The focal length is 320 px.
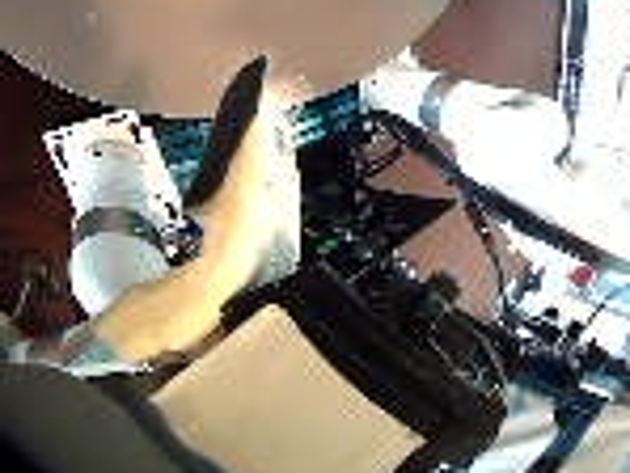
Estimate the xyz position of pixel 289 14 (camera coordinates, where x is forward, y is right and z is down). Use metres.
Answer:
(0.306, -0.041, -0.233)

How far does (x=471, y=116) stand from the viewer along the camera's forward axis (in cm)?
36.4

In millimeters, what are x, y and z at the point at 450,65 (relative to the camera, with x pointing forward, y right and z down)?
(1547, 760, -905)

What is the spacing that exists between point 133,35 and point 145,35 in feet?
0.04

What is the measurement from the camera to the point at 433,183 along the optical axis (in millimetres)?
2052

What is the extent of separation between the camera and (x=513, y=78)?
1994 mm

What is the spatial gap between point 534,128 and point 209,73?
368 millimetres

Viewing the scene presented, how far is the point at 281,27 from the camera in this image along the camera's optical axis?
1.024 ft

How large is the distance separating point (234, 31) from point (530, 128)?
1.149ft

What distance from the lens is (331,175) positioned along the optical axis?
587 mm

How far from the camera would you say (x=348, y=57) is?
0.37m

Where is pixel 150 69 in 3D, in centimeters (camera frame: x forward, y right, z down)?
(29.0, -17.3, -13.7)

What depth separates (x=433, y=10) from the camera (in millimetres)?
386

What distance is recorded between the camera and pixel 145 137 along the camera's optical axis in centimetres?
38.8

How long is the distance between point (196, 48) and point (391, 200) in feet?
1.30

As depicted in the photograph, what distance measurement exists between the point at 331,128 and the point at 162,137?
0.27m

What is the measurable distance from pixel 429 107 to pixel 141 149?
1.268 ft

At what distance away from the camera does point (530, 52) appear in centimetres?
196.4
